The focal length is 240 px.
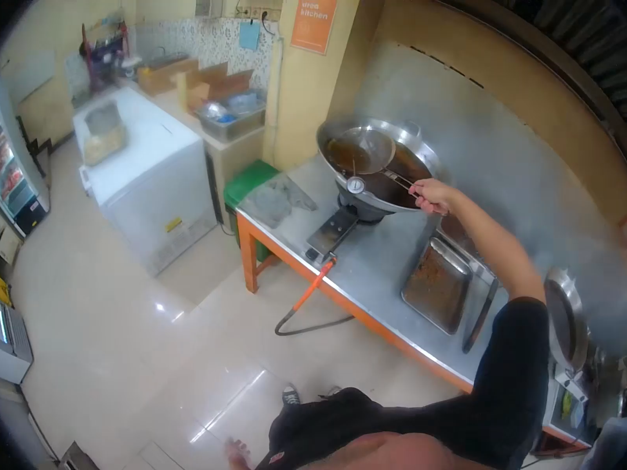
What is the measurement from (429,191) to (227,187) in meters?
1.105

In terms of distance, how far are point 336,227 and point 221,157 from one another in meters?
0.831

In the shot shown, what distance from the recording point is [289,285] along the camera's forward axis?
1.586 meters

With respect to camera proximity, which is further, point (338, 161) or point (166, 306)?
point (166, 306)

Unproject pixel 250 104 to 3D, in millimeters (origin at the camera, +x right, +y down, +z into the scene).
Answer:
(-402, -818, 1324)

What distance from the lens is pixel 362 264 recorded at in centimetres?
86.9

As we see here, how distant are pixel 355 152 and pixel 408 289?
559mm

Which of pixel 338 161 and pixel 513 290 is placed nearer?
pixel 513 290

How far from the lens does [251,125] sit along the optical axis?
51.90 inches

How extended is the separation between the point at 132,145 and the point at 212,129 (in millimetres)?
469

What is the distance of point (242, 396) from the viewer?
3.843 ft

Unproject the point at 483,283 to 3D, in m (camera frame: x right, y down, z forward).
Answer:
(0.804, 0.233, 0.925)

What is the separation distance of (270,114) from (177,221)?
84.8 centimetres

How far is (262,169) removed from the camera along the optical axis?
145.4 cm

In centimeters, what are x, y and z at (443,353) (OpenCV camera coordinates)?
(48.3, 44.4, 73.1)

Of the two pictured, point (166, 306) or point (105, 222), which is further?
point (166, 306)

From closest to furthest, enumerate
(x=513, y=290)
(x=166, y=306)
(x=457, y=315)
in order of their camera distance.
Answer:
(x=513, y=290) < (x=457, y=315) < (x=166, y=306)

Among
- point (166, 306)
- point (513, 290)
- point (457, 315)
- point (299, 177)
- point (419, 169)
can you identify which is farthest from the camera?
point (166, 306)

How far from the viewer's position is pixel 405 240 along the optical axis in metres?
1.010

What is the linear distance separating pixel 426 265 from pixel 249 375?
1.163m

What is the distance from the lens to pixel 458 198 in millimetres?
417

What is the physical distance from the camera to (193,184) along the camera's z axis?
4.415 ft

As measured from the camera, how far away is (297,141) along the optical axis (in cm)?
126.5
